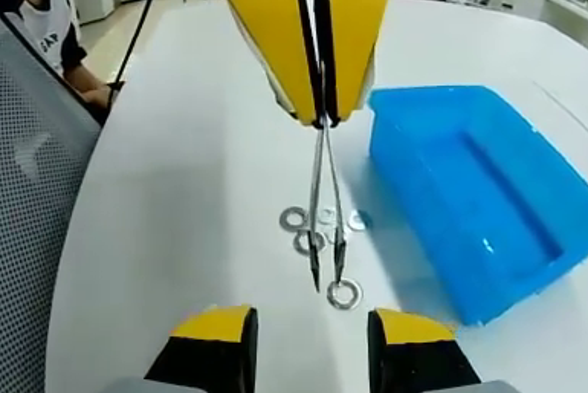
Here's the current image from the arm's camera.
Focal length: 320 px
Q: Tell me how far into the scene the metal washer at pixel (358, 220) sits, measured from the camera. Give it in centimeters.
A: Approximately 20.5 centimetres
